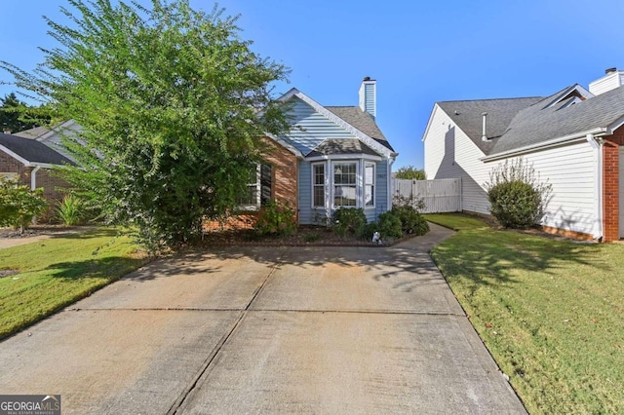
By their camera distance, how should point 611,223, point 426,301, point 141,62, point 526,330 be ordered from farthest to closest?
point 611,223
point 141,62
point 426,301
point 526,330

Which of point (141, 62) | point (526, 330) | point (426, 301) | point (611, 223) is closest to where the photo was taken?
point (526, 330)

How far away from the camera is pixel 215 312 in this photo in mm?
4305

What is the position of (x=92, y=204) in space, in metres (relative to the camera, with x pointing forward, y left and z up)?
(7.38, 5.34, 0.08)

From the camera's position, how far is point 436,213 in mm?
18312

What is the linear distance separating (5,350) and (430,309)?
204 inches

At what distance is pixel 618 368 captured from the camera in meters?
2.80

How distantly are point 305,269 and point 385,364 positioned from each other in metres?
3.56

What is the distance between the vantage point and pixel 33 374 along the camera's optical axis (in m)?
2.92

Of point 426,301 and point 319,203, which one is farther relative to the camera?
point 319,203

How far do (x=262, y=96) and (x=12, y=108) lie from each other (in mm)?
5605

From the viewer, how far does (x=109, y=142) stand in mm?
6523

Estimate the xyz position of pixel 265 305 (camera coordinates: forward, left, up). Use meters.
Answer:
(4.53, 0.69, -1.46)

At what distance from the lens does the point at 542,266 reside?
634cm

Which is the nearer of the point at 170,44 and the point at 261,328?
the point at 261,328

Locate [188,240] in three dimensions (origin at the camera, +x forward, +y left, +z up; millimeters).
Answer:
(8805, 3575, -947)

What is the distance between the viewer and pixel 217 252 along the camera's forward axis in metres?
8.03

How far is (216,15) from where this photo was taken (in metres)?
7.66

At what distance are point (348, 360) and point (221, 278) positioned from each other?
3500 millimetres

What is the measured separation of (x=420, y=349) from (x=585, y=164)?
9621mm

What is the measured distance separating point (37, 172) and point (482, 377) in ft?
60.8

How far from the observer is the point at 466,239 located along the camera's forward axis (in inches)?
376

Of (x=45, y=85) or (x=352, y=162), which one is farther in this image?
(x=352, y=162)
